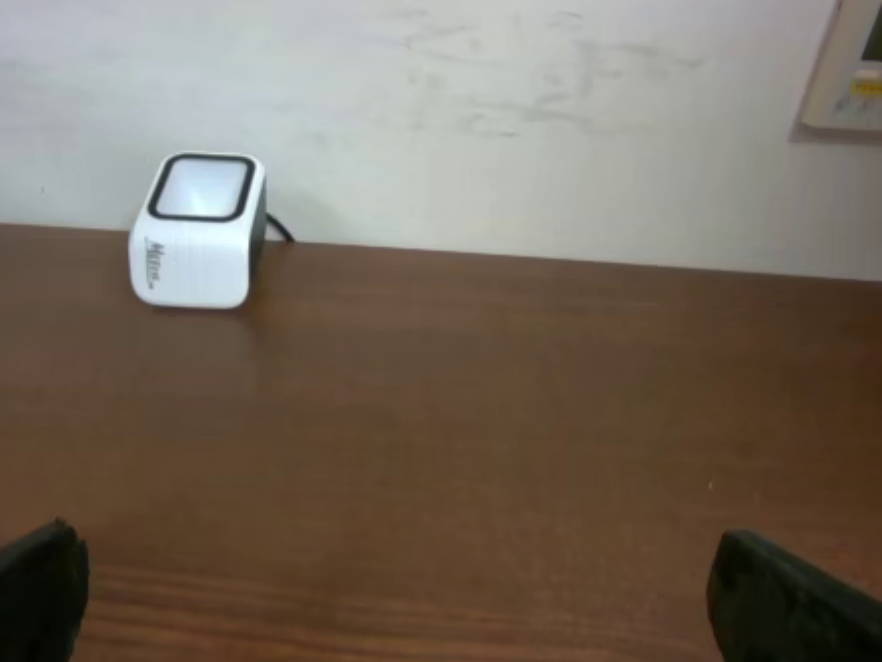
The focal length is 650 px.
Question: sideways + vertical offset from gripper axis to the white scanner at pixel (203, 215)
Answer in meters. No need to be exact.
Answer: Left: 0.15m, then down: 0.06m.

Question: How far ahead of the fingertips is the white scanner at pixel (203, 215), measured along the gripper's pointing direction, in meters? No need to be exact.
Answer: 0.41m.

